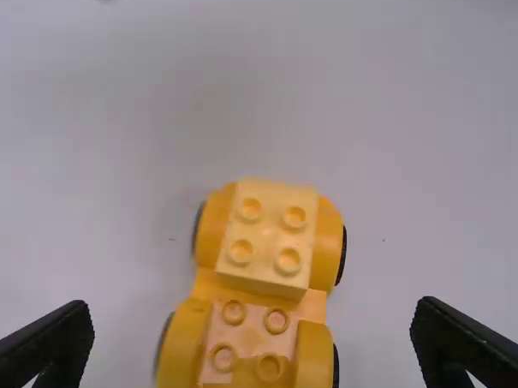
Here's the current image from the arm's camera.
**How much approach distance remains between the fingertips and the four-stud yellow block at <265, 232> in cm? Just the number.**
3.3

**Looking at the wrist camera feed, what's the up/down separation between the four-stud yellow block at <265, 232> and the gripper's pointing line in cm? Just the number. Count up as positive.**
+0.8

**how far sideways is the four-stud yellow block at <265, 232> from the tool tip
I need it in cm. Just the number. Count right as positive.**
+0.5

